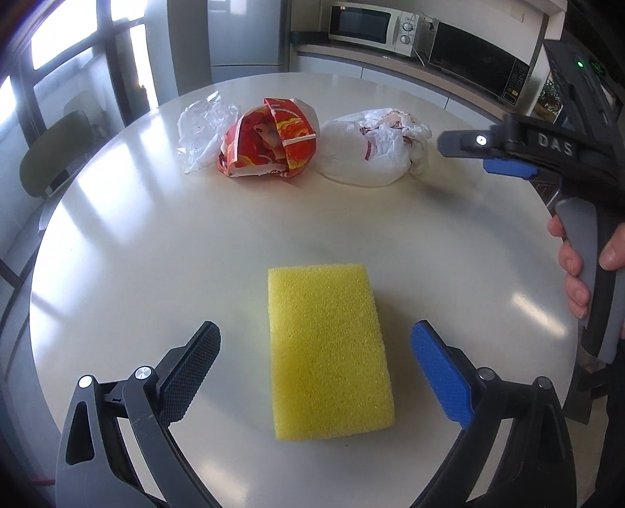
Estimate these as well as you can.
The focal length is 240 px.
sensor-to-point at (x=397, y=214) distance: 18.6 centimeters
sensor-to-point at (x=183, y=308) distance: 12.9 centimeters
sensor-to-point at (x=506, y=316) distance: 13.9 centimeters
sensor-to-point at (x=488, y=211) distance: 20.5 centimeters
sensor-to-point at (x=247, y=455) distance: 8.7 centimeters
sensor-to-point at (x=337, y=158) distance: 18.5 centimeters
